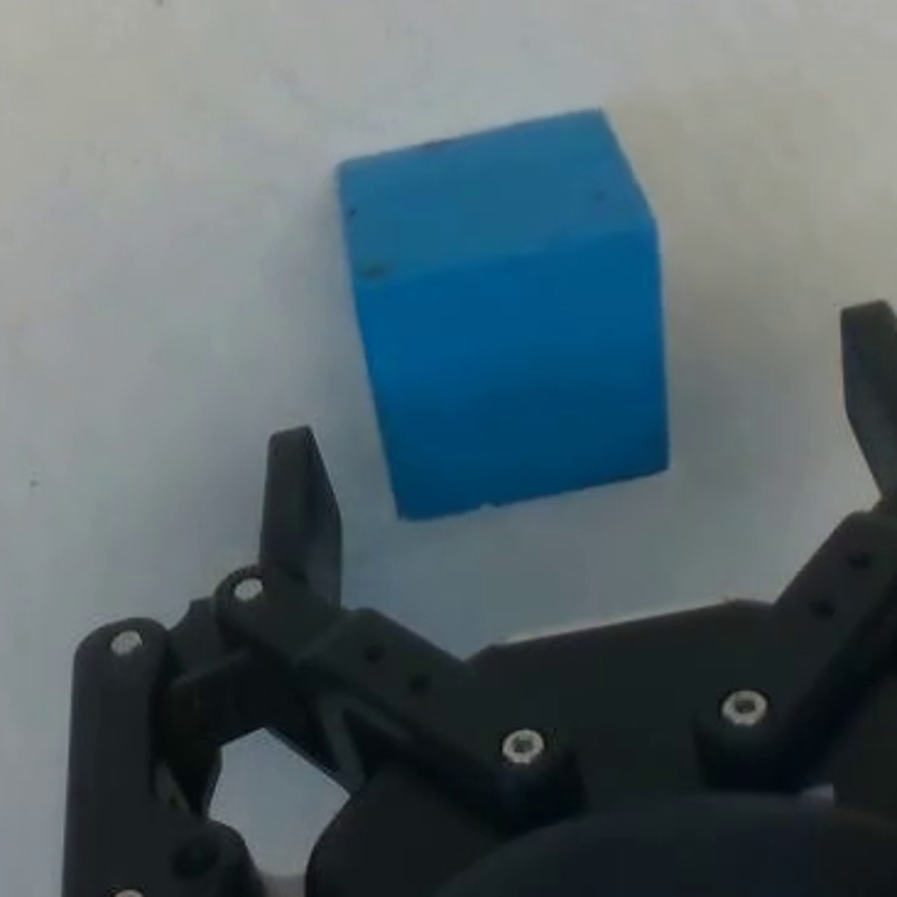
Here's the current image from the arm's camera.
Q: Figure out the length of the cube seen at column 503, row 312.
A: 0.065 meters
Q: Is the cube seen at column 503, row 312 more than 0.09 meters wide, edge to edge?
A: no
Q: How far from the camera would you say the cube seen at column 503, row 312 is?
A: 0.228 meters
